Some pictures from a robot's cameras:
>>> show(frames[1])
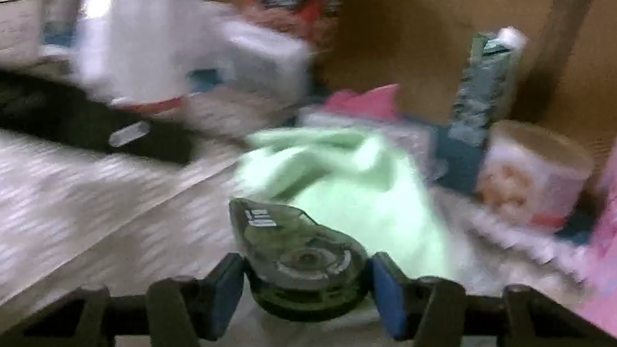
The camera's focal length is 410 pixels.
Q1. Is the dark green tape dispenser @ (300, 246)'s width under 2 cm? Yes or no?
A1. No.

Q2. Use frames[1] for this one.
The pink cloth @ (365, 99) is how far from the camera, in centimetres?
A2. 29.3

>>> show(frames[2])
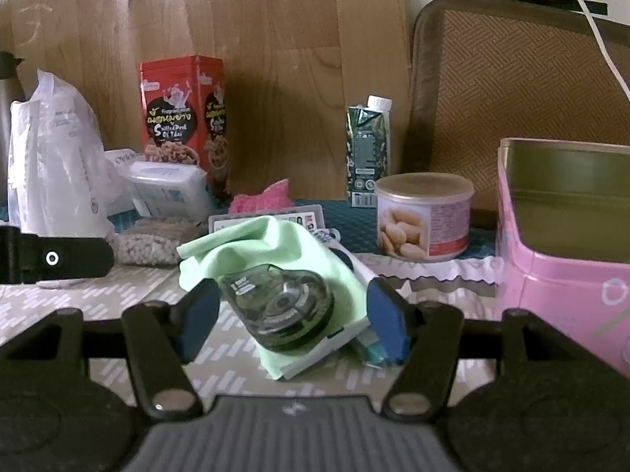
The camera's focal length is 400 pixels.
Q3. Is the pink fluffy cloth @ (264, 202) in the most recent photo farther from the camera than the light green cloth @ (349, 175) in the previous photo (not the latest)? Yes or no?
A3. Yes.

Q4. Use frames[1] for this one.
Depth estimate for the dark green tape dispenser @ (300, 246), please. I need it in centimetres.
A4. 13.3

